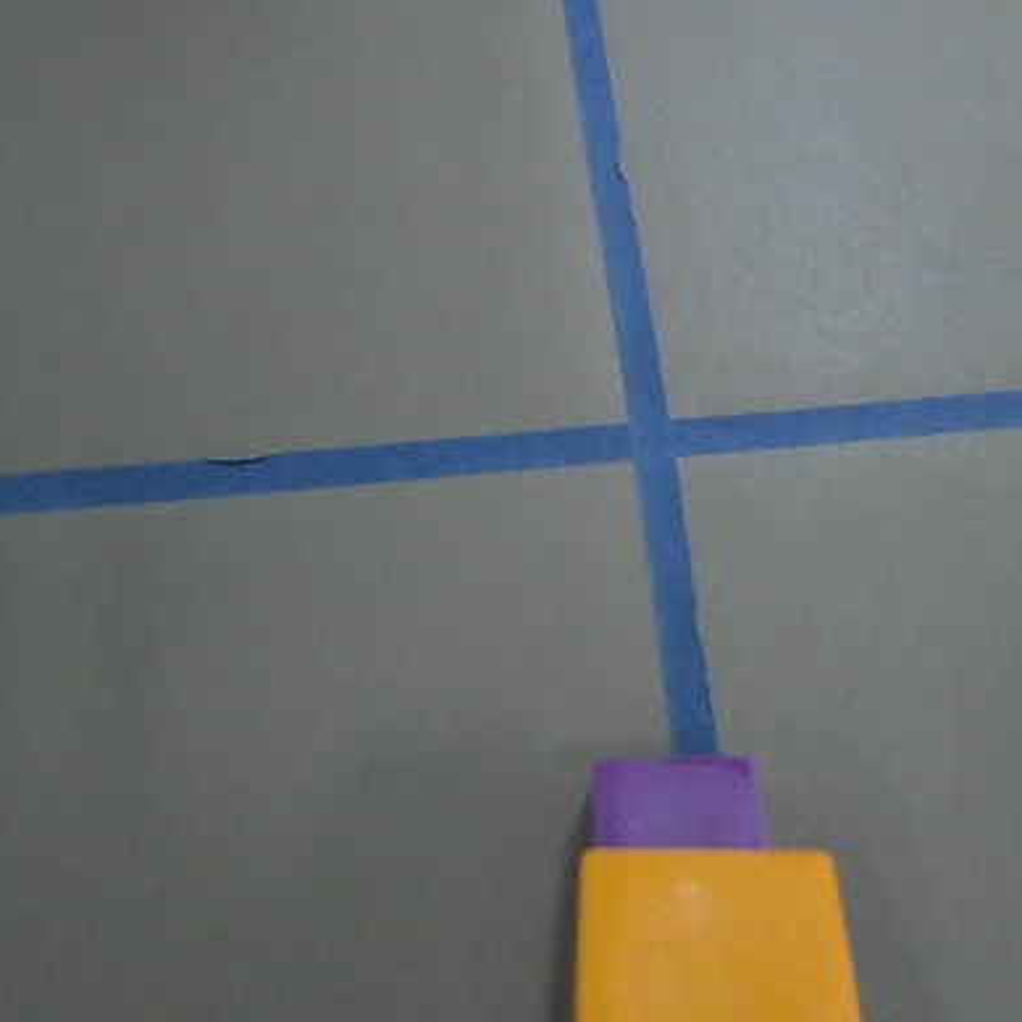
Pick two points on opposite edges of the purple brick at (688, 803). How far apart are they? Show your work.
Physical span ≈ 3.2 cm
Opposite edges: (592, 803), (763, 803)
Span in the image = 763 − 592 = 171 px
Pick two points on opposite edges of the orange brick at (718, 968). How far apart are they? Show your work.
Physical span ≈ 4.0 cm
Opposite edges: (576, 968), (852, 968)
Span in the image = 852 − 576 = 276 px
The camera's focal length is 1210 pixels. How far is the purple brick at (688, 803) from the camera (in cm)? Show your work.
Depth = focal length × physical span / span in the image = 1210 × 3.2 / 171 = 22.6 cm
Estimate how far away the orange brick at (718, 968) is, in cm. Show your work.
Depth = focal length × physical span / span in the image = 1210 × 4.0 / 276 = 17.5 cm
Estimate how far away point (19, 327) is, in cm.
29.8
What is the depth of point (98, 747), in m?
0.252
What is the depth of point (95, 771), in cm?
25.0
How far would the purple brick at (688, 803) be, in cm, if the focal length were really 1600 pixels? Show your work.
Depth = focal length × physical span / span in the image = 1600 × 3.2 / 171 = 29.9 cm
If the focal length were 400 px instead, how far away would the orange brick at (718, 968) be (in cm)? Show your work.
Depth = focal length × physical span / span in the image = 400 × 4.0 / 276 = 5.8 cm
